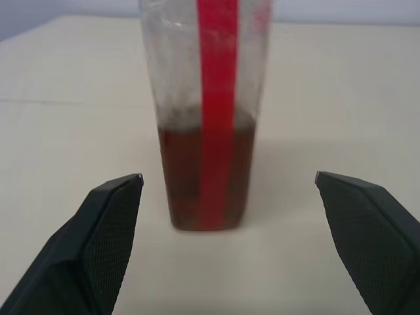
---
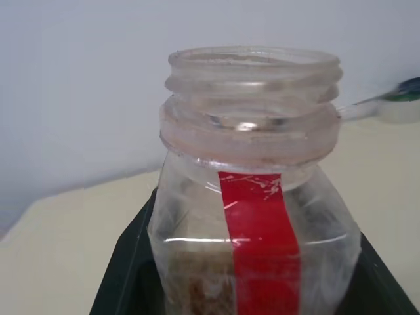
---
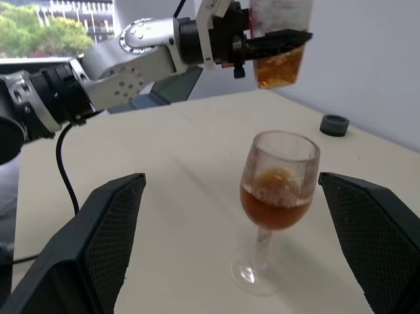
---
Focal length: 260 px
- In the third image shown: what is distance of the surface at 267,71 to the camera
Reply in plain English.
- Looks like 29.5 cm.
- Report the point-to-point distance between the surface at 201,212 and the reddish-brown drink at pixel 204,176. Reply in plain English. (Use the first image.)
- Straight line: 2.4 cm.
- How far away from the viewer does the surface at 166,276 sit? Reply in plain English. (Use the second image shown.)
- About 6.2 cm.
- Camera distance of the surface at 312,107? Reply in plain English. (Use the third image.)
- Around 75.7 cm.
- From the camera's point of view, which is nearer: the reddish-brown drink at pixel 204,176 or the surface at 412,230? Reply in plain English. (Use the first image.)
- Closer: the surface at 412,230
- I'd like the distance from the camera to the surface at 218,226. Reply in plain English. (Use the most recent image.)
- Estimated at 36.1 cm.
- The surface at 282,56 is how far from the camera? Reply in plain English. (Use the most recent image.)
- Roughly 28.1 cm.
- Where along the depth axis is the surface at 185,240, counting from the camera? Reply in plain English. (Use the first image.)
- About 13.8 cm.
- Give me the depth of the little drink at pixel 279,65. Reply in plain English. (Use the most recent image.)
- Approximately 29.0 cm.
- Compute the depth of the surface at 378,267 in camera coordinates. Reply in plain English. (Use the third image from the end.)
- Roughly 6.7 cm from the viewpoint.
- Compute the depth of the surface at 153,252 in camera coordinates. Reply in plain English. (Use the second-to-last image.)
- Maybe 6.2 cm.
